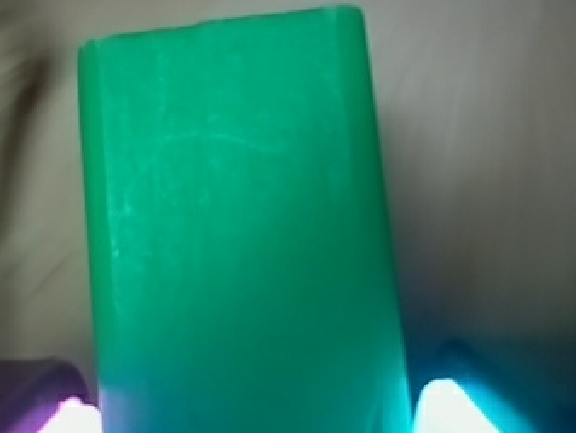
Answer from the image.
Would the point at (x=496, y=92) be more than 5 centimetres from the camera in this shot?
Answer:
yes
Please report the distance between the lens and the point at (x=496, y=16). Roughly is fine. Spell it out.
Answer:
nine centimetres
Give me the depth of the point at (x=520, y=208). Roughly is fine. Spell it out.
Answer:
nine centimetres
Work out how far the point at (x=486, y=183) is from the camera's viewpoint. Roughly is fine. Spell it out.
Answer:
nine centimetres
